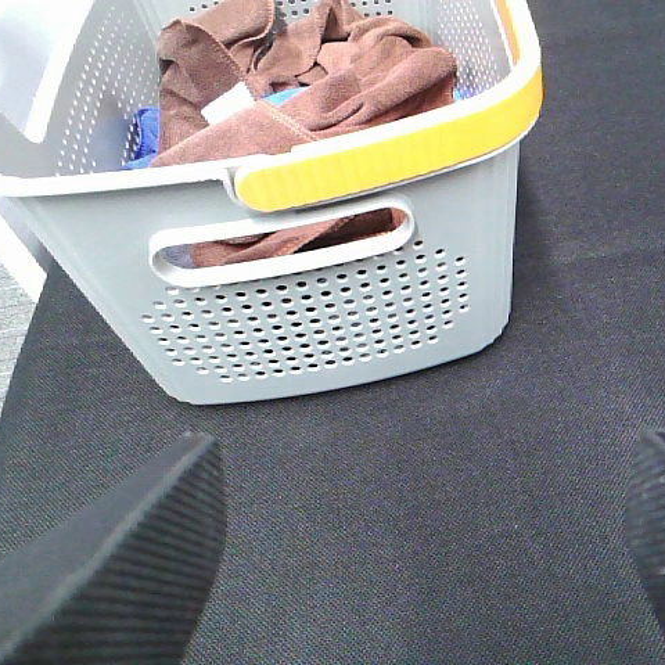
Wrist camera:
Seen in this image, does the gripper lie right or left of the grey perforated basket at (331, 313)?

right

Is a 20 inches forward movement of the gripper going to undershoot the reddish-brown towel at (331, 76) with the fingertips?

no

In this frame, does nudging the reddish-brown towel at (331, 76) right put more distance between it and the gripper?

no

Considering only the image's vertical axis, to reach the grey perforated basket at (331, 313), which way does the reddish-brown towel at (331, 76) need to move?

down

